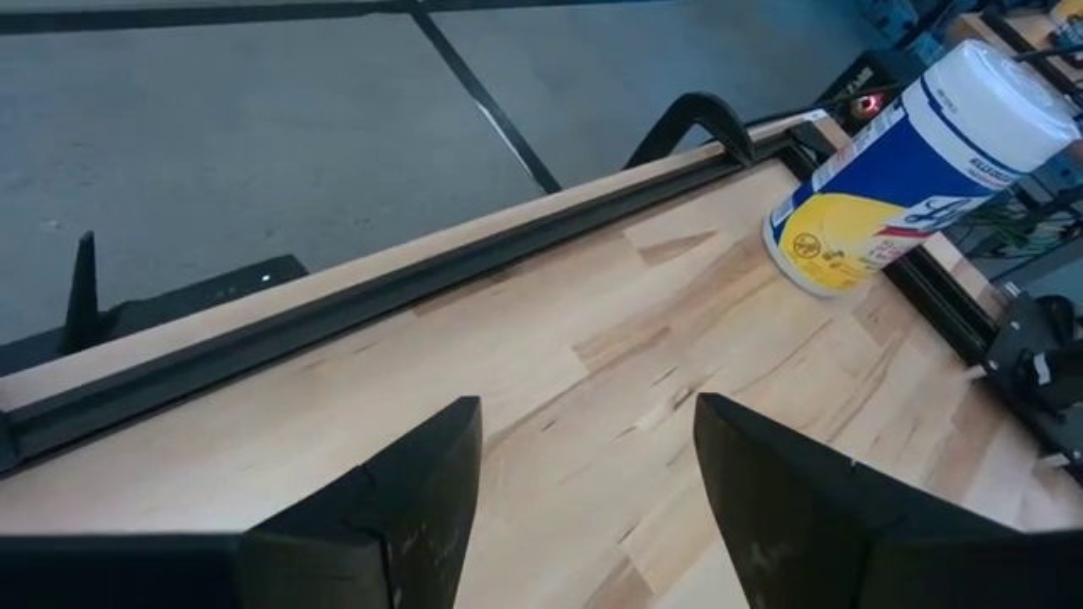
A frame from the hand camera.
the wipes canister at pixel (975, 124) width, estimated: 102 mm.
